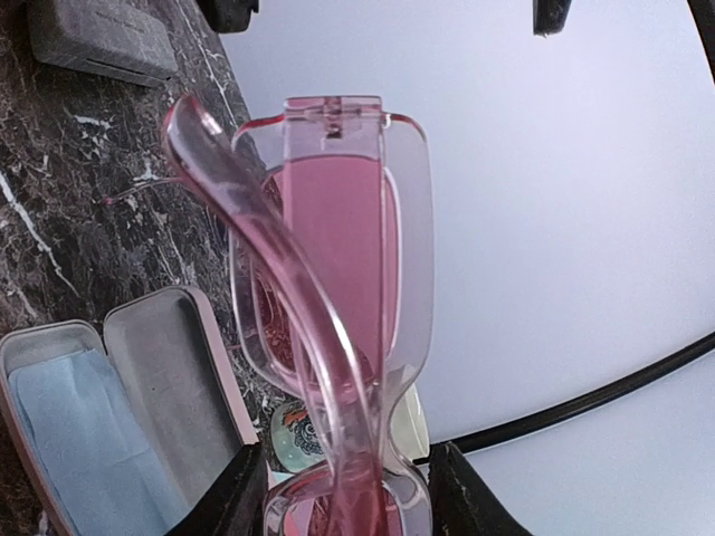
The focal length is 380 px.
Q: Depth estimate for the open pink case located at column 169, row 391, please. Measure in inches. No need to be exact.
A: The distance from the camera to the open pink case located at column 169, row 391 is 7 inches.
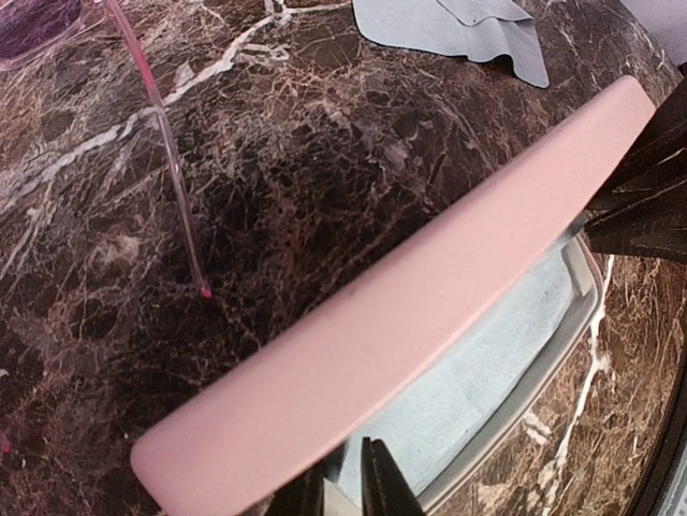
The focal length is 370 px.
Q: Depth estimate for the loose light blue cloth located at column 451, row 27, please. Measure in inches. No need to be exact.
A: The distance from the camera to the loose light blue cloth located at column 451, row 27 is 7 inches.
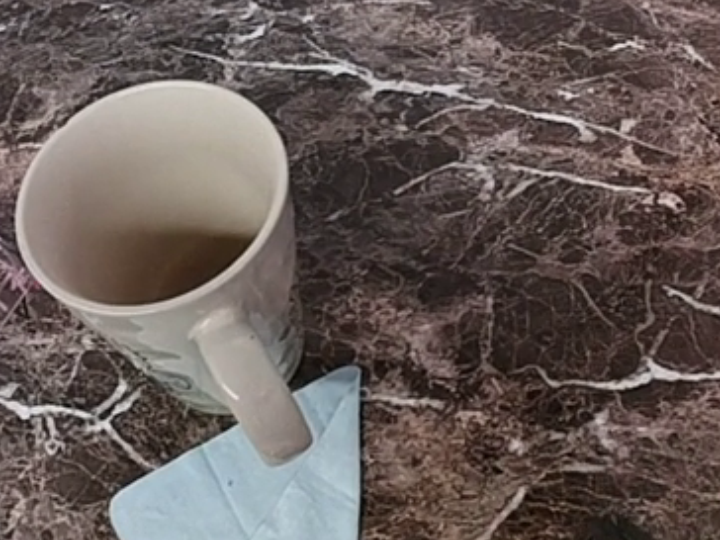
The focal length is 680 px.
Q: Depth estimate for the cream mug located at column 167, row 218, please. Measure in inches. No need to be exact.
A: The distance from the camera to the cream mug located at column 167, row 218 is 11 inches.
